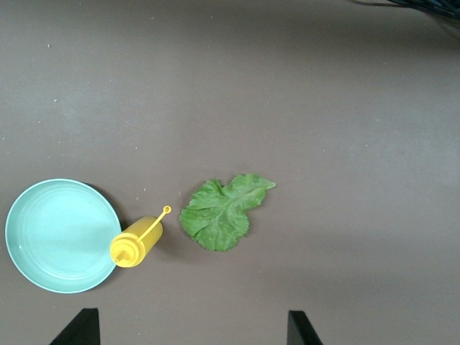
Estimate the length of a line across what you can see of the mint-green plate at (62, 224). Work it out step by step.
Physical span: about 19.5 cm
Edge pixels: (51, 290), (71, 181)
Span in the image = sqrt((71 - 51)^2 + (290 - 181)^2) = 111 px
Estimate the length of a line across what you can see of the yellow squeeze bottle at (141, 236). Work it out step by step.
Physical span: about 10.0 cm
Edge pixels: (115, 263), (171, 207)
Span in the image = sqrt((171 - 115)^2 + (263 - 207)^2) = 79 px
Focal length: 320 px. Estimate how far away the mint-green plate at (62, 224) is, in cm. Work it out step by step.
Distance = focal length * physical span / span in the image = 320 * 19.5 / 111 = 56.2 cm
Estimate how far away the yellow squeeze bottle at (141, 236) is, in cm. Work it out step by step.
Distance = focal length * physical span / span in the image = 320 * 10.0 / 79 = 40.5 cm
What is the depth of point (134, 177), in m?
0.554
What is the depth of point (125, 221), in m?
0.564
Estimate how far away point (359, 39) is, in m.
0.528
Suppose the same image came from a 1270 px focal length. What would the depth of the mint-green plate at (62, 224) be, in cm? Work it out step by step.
Distance = focal length * physical span / span in the image = 1270 * 19.5 / 111 = 223.1 cm
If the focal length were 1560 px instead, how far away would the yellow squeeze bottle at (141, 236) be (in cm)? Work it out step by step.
Distance = focal length * physical span / span in the image = 1560 * 10.0 / 79 = 197.5 cm
